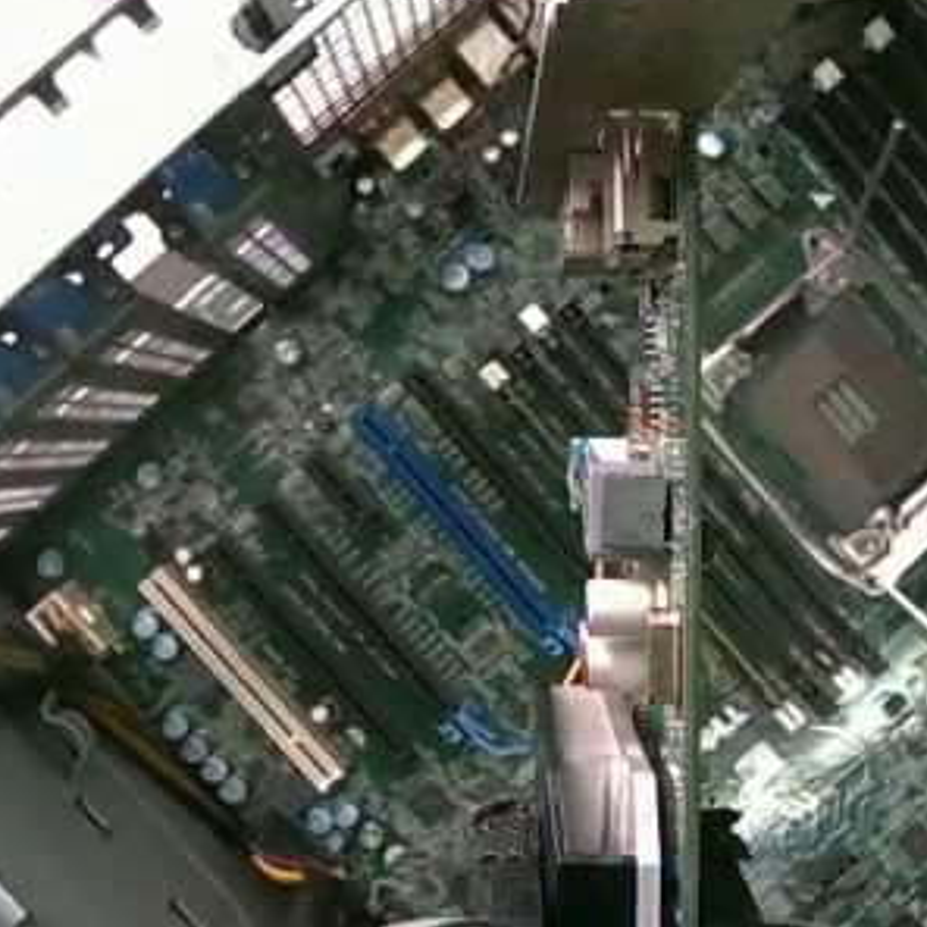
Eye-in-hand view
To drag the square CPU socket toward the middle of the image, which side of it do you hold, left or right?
left
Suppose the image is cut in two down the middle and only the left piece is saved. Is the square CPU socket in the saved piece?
no
